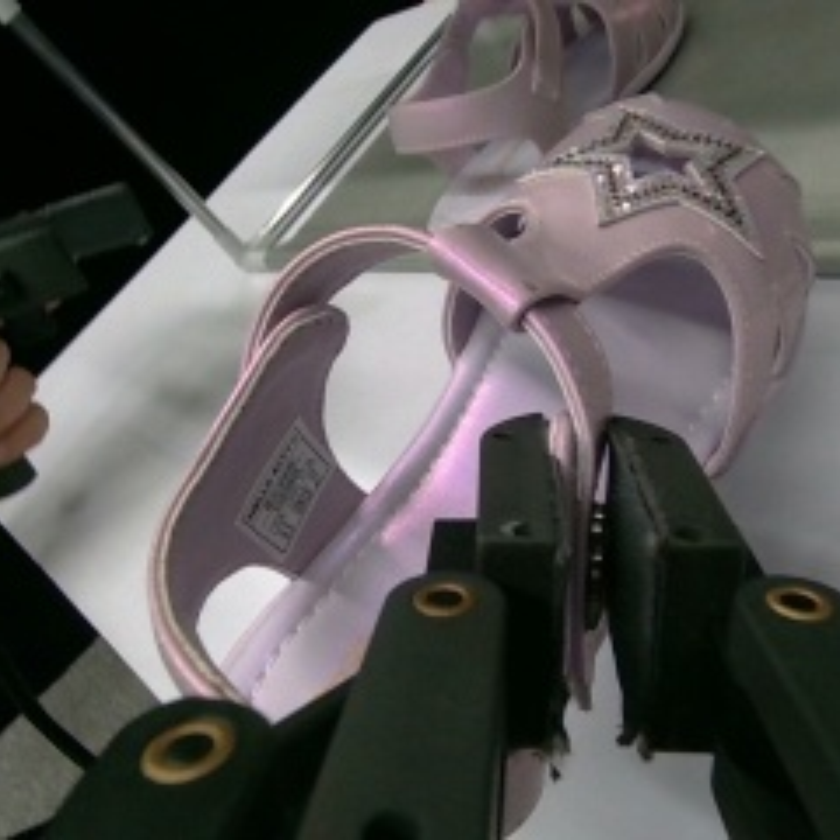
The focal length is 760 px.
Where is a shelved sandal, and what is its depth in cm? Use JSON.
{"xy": [673, 313], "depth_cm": 15.9}
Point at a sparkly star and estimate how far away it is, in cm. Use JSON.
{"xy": [656, 166], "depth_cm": 13.0}
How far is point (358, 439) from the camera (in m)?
0.297
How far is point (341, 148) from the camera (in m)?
0.488
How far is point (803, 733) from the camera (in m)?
0.053
